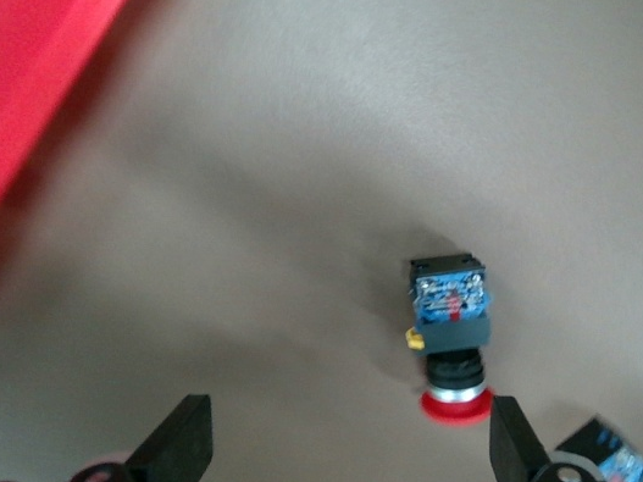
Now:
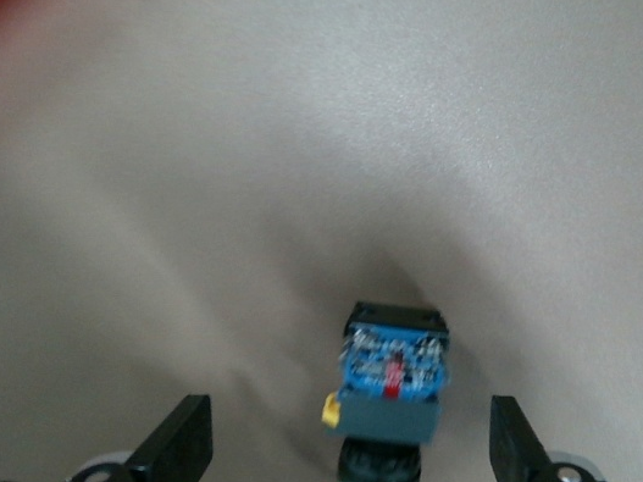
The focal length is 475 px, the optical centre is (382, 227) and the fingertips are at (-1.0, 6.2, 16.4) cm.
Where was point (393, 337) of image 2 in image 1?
[448, 280]
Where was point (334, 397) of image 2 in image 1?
[414, 329]
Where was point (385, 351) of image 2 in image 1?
[445, 290]
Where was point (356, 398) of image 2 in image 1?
[432, 327]
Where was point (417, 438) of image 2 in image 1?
[478, 343]
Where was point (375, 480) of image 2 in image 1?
[455, 377]
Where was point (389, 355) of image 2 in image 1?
[448, 293]
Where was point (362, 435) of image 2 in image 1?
[440, 350]
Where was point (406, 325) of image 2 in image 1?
[454, 270]
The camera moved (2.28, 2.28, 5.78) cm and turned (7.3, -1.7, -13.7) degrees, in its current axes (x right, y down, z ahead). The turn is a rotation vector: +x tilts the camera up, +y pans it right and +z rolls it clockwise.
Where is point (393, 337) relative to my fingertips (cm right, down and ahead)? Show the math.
Match in image 1: (448, 280)
Lens distortion: small
Corrected for the turn = (448, 280) rotated by (-7.3, 1.7, 13.7) degrees = (442, 359)
Shift in x = 442 - 393 = 49 px
Pixels from centre = 442 - 382 = 60 px
Depth = (focal length · move right - pixels from centre · move ahead) / shift = (475 · 2.28 - 60 · 5.78) / 49 = (1083 - 346.8) / 49 = 736.2 / 49 = 15.0 cm
Right of the camera = (x - centre x) · depth / focal length = (393 - 382) · 15.0 / 475 = 0.3 cm
Down from the camera = (y - centre y) · depth / focal length = (337 - 227) · 15.0 / 475 = 3.5 cm
From the fingertips = (right, down, depth) - fingertips = (0.3, 3.5, 15.0) - (-1.0, 6.2, 16.4) = (1.3, -2.7, -1.4) cm
Is that point where the fingertips would close? no
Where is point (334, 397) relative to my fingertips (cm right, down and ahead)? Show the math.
Match in image 1: (414, 329)
Lens distortion: small
Corrected for the turn = (414, 329) rotated by (-7.3, 1.7, 13.7) degrees = (396, 401)
Shift in x = 396 - 334 = 62 px
Pixels from centre = 396 - 382 = 14 px
Depth = (focal length · move right - pixels from centre · move ahead) / shift = (475 · 2.28 - 14 · 5.78) / 62 = (1083 - 80.92) / 62 = 1002.08 / 62 = 16.2 cm
Right of the camera = (x - centre x) · depth / focal length = (334 - 382) · 16.2 / 475 = -1.6 cm
Down from the camera = (y - centre y) · depth / focal length = (397 - 227) · 16.2 / 475 = 5.8 cm
From the fingertips = (right, down, depth) - fingertips = (-1.6, 5.8, 16.2) - (-1.0, 6.2, 16.4) = (-0.6, -0.4, -0.2) cm
Is that point where the fingertips would close? yes
